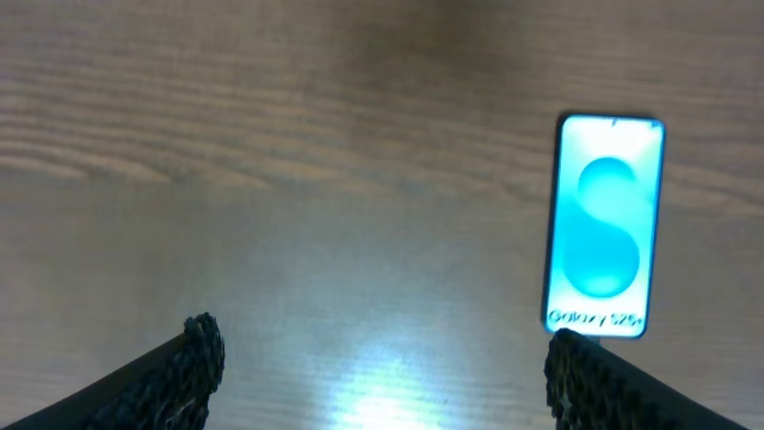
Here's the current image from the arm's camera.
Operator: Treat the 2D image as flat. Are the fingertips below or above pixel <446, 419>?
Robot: The fingertips appear above pixel <446, 419> in the 2D image.
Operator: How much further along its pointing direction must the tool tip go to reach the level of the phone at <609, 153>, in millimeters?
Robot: The forward offset of the phone at <609, 153> from the gripper's fingertips along the gripper's pointing direction is 194 mm.
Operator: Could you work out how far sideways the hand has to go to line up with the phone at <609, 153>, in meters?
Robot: The lateral shift required before the jaws line up with the phone at <609, 153> is 0.159 m right.
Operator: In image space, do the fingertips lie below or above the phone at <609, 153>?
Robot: The fingertips appear below the phone at <609, 153> in the image.
